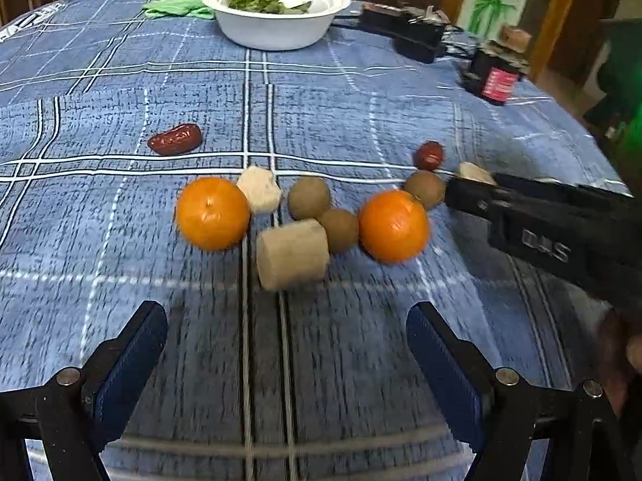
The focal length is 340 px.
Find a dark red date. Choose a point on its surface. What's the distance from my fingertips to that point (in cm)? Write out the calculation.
Where the fingertips would meet: pixel (280, 303), depth ≈ 13.1 cm
Dark red date: pixel (185, 137), depth ≈ 18.8 cm
Forward = object depth − fingertip depth = 18.8 − 13.1 = 5.7 cm
Right of the fingertips ≈ -5.5 cm
Down from the fingertips ≈ -8.1 cm
Total distance = √(forward² + right² + down²) = √(5.7² + (-5.5)² + (-8.1)²) = 11.3 cm
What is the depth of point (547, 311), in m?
0.14
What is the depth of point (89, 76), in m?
0.25
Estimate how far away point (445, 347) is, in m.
0.08
